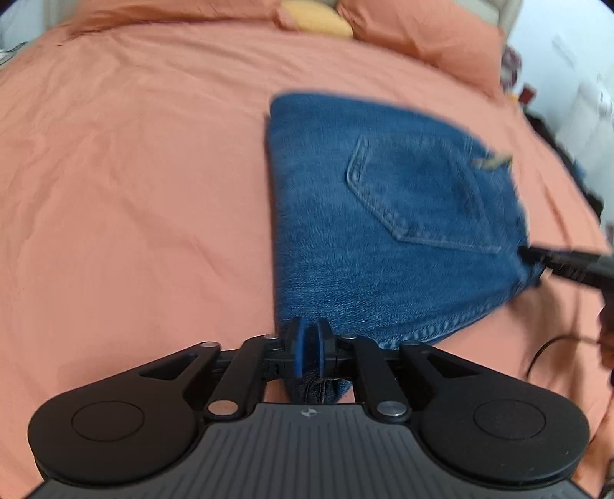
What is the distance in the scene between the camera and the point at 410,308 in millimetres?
181

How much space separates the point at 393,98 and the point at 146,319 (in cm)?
52.4

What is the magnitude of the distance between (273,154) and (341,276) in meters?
0.135

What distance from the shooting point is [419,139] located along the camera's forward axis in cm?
27.4

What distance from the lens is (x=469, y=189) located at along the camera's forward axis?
0.264 meters

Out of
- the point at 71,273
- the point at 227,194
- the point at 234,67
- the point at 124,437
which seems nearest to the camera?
the point at 124,437

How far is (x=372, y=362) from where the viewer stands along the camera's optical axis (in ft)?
0.285

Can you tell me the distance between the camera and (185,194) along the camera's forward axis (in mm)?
213

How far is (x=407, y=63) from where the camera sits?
26.65 inches

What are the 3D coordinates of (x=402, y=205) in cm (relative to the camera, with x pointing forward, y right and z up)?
(22.6, 7.0, 4.9)

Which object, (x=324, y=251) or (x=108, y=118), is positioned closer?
(x=324, y=251)

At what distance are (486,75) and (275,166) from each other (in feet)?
3.387

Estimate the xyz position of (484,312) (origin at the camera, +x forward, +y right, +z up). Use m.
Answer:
(0.217, 0.145, -0.042)

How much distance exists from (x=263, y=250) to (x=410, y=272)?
0.106 meters

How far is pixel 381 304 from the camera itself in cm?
17.5

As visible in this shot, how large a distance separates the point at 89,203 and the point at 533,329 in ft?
1.479

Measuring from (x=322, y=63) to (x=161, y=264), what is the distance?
0.510m

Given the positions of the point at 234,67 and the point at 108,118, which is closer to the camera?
the point at 108,118

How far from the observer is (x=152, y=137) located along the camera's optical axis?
239 millimetres

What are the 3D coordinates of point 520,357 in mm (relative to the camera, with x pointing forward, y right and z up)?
(219, 198, -91)

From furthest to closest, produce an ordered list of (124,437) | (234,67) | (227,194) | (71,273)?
(234,67)
(227,194)
(71,273)
(124,437)

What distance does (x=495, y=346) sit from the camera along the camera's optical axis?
217 millimetres

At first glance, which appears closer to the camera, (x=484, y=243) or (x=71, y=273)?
(x=71, y=273)
